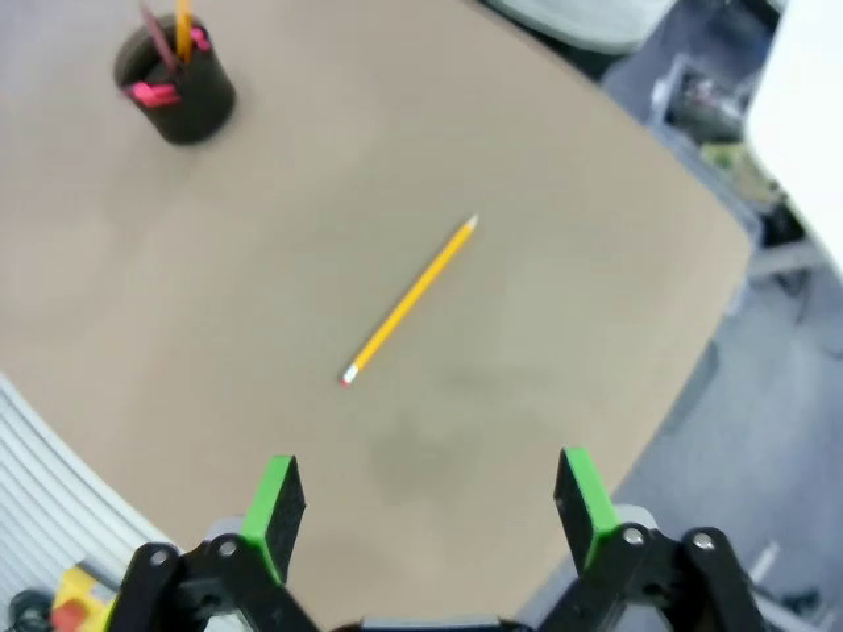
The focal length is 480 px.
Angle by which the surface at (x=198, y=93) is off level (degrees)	76
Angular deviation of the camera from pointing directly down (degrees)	13
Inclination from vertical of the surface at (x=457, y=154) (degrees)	90
